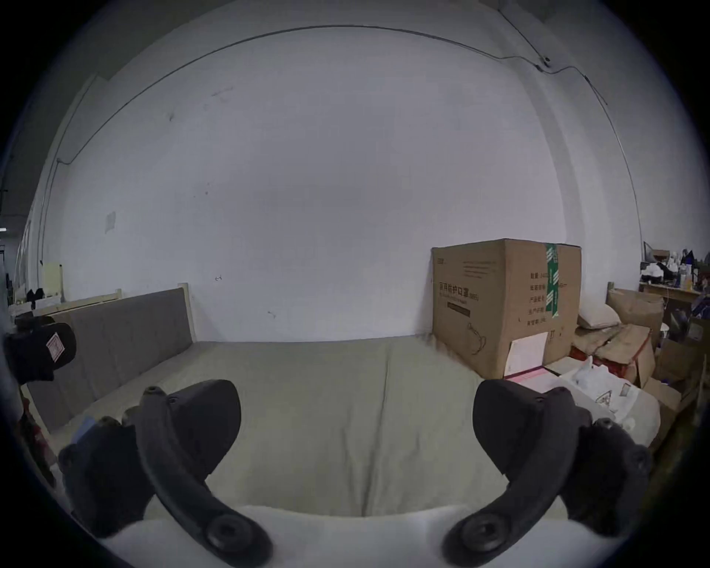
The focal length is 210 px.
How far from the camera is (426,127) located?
3.444 feet

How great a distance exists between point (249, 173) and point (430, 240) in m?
1.14

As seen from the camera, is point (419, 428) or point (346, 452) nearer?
point (346, 452)

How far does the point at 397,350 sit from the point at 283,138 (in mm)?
1358

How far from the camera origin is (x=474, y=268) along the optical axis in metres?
0.73

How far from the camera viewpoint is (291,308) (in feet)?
3.72

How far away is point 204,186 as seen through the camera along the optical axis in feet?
3.33

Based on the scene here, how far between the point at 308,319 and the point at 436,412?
83.0 centimetres

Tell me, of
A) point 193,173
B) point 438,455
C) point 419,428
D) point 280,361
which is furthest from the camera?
point 193,173

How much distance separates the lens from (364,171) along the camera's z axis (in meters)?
1.07

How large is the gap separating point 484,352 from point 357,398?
1.611ft

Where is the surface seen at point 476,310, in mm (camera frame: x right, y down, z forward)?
(474, 101, 731)

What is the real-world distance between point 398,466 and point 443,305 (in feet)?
2.77

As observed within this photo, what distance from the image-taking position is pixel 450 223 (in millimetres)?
1132

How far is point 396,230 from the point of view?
112.4 centimetres

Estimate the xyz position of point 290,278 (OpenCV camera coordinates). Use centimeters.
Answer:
(-35.5, -3.1, 111.7)

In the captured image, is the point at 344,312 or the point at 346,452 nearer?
the point at 346,452

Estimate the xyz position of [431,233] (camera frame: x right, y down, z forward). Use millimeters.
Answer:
(440, -295, 1136)

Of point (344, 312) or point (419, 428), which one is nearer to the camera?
point (419, 428)

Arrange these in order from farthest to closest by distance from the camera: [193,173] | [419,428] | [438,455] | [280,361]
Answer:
[193,173] > [280,361] > [419,428] > [438,455]

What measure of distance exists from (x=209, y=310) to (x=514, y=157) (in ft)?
7.84

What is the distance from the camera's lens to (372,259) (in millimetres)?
1134

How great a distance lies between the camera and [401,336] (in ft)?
3.83
